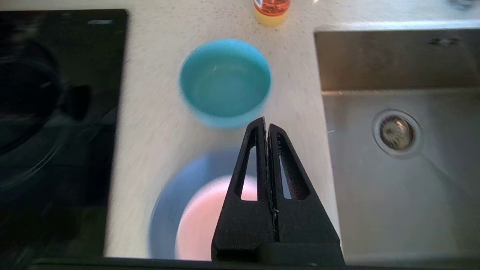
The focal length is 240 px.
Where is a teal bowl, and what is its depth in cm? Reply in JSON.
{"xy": [225, 74], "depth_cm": 31.2}
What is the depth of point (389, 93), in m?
0.58
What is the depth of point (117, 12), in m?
0.35
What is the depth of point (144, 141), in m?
0.29
